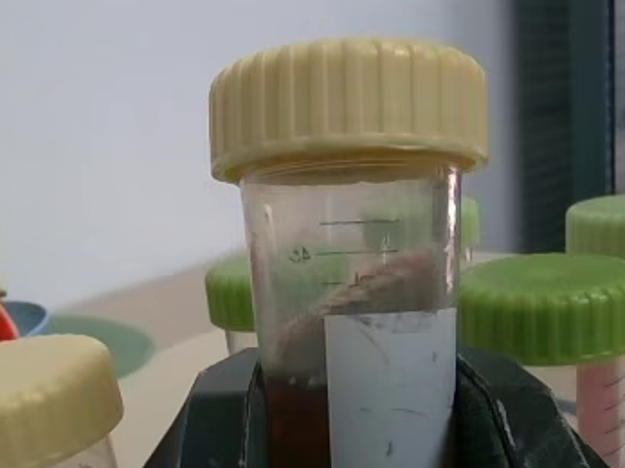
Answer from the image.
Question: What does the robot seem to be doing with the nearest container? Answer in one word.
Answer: Grasping

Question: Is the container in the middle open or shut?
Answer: Shut, lid on

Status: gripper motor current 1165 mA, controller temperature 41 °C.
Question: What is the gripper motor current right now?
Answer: The gripper motor current is 1165 mA.

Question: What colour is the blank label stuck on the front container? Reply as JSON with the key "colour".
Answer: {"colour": "white"}

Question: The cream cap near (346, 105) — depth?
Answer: 7.2cm

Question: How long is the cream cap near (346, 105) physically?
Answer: 3.1cm

